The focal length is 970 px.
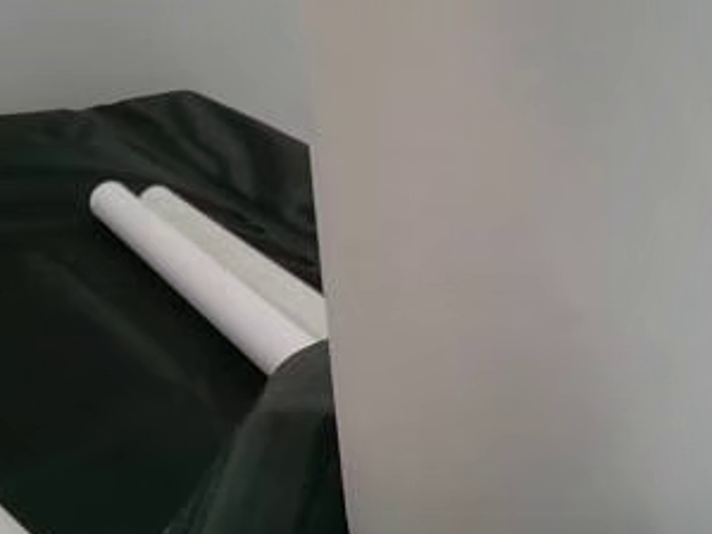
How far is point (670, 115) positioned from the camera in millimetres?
51

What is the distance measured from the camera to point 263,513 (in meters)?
0.06

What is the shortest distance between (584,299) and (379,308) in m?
0.01

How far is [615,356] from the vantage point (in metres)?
0.05

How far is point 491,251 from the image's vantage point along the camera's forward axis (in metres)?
0.05

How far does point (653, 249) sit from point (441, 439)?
0.055 ft

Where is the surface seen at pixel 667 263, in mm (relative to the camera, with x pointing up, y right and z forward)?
(0, 17, 52)

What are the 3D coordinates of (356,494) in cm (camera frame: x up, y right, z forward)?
(-1.5, 0.0, 6.4)

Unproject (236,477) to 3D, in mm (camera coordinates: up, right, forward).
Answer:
(-14, -8, 67)

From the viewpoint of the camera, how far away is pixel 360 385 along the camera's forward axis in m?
0.06

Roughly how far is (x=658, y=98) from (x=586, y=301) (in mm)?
12

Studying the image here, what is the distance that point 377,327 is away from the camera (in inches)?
2.32

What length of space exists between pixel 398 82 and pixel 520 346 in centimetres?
1.6

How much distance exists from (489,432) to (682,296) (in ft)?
0.04

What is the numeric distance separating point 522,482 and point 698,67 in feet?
0.08

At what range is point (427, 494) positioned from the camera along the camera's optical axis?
59 millimetres

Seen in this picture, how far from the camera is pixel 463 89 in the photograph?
53mm

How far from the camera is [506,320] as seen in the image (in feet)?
0.18
